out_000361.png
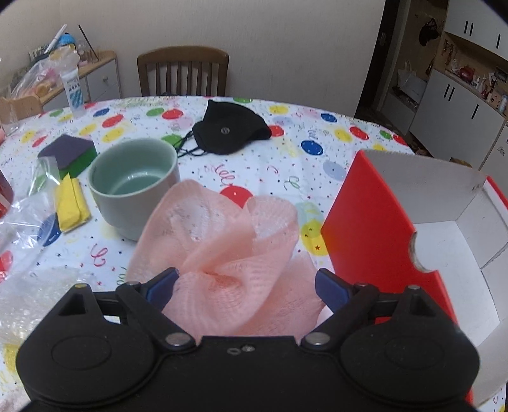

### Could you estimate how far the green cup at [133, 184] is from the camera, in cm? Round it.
24 cm.

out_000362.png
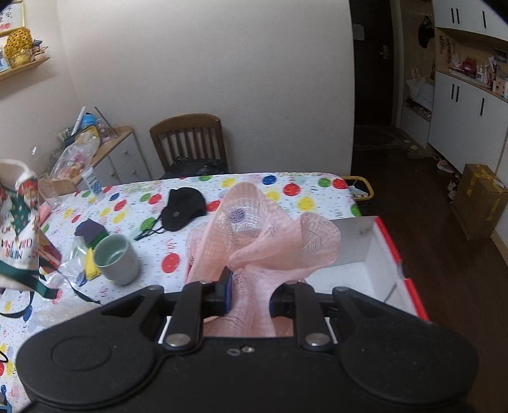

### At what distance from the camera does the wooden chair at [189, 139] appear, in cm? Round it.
127 cm.

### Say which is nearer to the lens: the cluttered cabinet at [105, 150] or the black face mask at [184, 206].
The black face mask.

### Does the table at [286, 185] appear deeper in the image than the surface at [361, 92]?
No.

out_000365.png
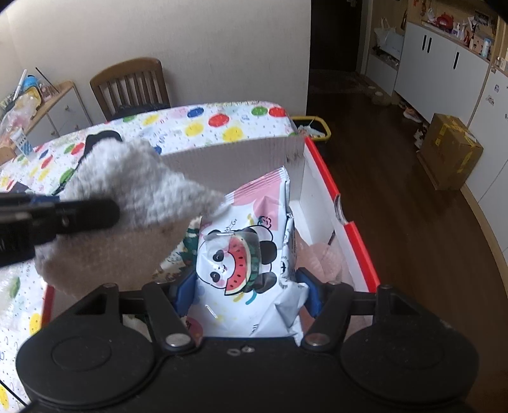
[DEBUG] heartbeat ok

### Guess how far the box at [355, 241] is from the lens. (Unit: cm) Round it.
16 cm.

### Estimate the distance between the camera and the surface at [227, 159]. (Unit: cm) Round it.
25 cm.

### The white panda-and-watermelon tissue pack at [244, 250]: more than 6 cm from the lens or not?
Yes.

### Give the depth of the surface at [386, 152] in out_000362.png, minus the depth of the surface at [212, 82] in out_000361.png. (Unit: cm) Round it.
113 cm.

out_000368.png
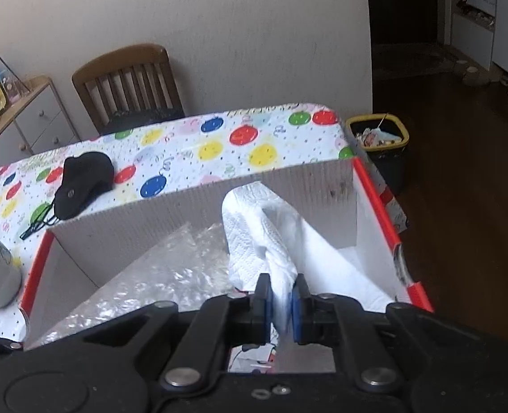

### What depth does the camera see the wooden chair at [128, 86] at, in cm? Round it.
118 cm.

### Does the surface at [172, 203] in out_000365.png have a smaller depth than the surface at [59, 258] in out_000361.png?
Yes.

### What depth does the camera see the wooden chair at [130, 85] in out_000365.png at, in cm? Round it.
99 cm.

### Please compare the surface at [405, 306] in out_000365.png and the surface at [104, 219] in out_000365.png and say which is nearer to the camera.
The surface at [405, 306] in out_000365.png.

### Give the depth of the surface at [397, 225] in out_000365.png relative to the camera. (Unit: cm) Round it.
111 cm.

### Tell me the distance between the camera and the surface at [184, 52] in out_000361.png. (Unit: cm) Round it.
85 cm.

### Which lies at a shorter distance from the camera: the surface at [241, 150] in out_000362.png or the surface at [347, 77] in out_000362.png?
The surface at [347, 77] in out_000362.png.

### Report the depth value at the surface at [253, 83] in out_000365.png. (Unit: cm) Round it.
109 cm.

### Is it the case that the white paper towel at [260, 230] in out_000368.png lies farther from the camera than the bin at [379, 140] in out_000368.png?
No.

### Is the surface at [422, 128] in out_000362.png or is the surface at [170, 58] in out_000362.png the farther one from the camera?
The surface at [422, 128] in out_000362.png.

